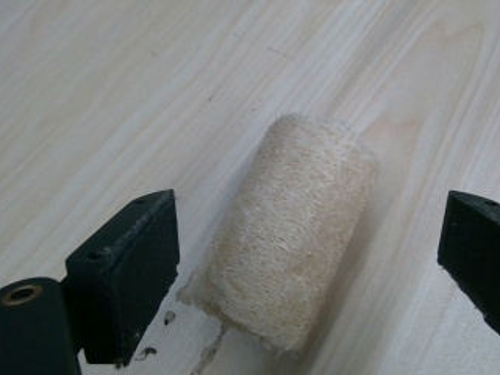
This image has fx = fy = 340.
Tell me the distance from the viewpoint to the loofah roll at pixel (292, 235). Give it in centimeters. 11 cm
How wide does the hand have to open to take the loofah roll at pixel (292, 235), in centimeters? 4 cm
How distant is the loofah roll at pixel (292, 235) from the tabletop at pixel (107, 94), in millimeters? 156 mm
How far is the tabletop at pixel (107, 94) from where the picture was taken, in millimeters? 201 mm
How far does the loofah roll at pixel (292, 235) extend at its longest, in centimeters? 8 cm
